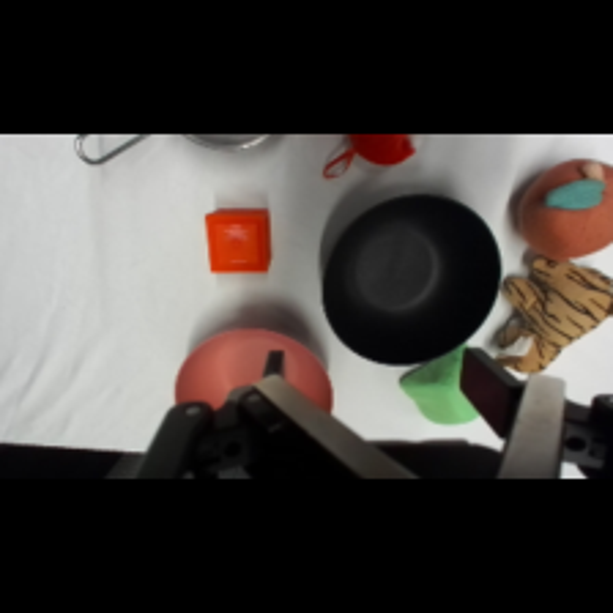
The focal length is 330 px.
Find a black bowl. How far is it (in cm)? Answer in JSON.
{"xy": [411, 277], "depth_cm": 38.5}
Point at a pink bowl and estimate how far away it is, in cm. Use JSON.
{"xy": [253, 368], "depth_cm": 42.2}
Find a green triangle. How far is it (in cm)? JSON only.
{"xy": [439, 387], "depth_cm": 39.1}
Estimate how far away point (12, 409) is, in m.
0.43
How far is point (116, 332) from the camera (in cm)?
40.2
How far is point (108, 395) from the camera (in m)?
0.43
